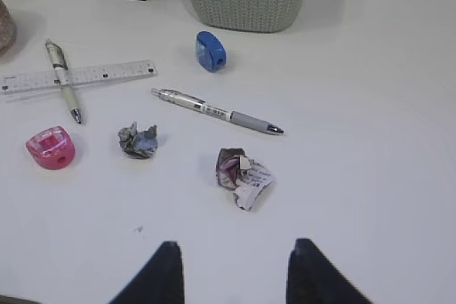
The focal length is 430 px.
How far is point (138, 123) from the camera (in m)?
0.450
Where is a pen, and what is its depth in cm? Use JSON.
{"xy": [187, 101], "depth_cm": 45.6}
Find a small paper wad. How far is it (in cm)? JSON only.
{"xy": [240, 175], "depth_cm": 39.0}
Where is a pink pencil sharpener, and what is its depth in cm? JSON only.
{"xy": [52, 150], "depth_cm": 40.1}
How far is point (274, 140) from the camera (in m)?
0.434
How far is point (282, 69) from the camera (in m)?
0.500
